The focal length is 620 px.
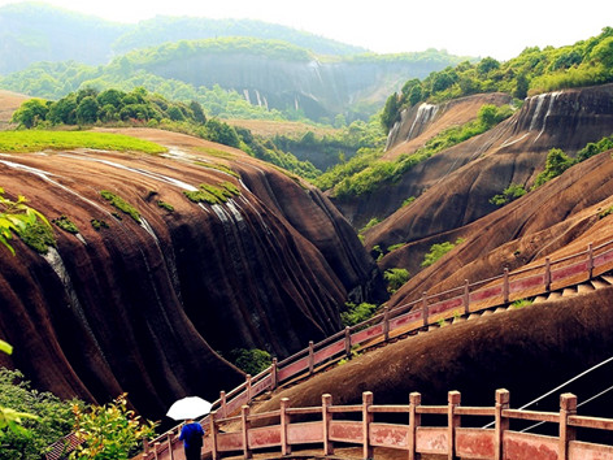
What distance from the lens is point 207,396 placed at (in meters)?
21.9

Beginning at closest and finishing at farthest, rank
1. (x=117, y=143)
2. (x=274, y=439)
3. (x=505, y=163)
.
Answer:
(x=274, y=439) < (x=117, y=143) < (x=505, y=163)

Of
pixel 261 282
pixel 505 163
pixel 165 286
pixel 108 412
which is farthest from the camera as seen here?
pixel 505 163

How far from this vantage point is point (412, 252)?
50671 millimetres

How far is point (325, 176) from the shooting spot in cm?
7978

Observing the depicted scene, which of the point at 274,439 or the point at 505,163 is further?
the point at 505,163

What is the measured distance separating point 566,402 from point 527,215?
31216 millimetres

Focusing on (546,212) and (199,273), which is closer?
(199,273)

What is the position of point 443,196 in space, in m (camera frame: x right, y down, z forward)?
(11.91, -2.88, 52.98)

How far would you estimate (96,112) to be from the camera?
68.0 m

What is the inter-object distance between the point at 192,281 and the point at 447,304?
10.9 m

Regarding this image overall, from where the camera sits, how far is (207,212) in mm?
27578

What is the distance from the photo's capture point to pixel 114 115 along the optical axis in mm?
68946

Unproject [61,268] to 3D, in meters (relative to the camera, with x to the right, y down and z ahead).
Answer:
(-7.01, 1.11, 18.82)

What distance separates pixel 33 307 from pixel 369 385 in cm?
897

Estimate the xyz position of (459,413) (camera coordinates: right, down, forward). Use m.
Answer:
(2.39, 2.88, 9.50)

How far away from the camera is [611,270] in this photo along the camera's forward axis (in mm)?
16533

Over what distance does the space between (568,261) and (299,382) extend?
8.69m

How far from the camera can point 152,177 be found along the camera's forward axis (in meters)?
29.2

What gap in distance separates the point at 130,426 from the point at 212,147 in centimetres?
4390

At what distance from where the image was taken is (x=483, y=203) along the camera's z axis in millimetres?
51103

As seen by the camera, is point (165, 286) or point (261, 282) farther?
point (261, 282)

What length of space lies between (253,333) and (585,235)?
46.9ft
